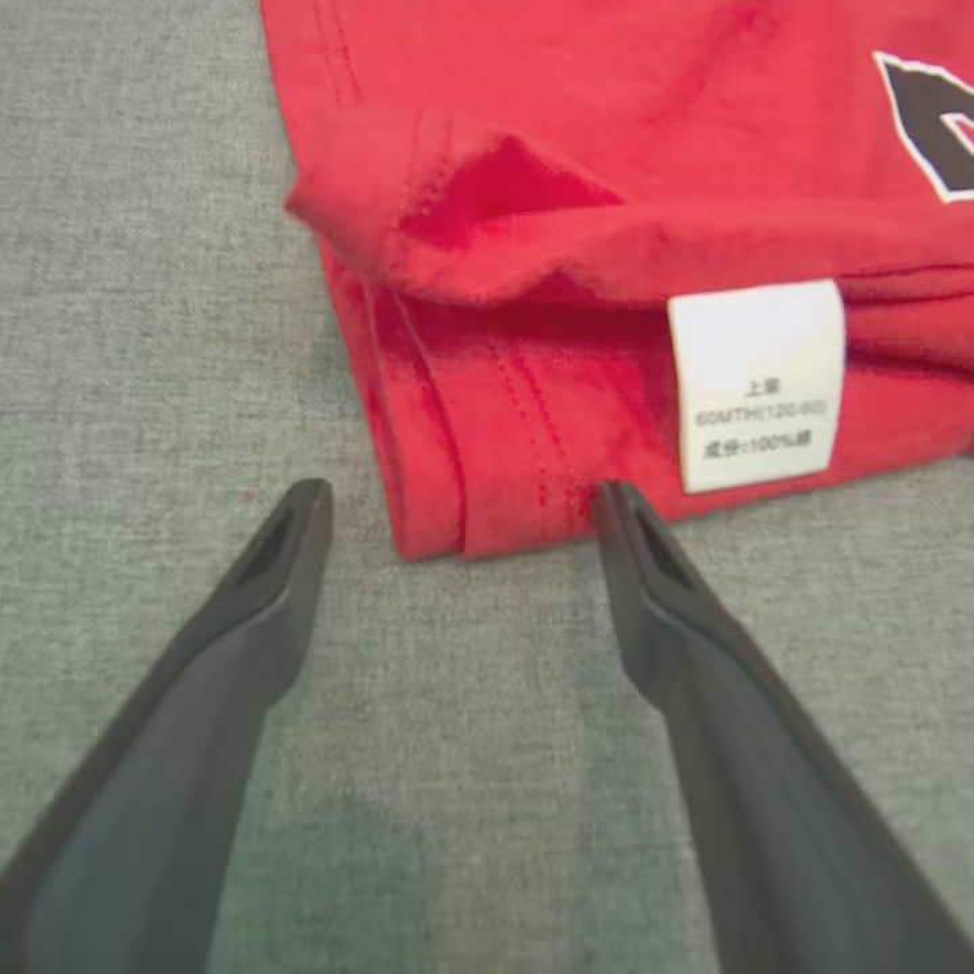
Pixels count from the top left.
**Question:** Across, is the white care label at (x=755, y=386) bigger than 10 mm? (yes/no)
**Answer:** yes

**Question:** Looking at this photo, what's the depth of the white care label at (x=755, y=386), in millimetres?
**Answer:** approx. 102 mm

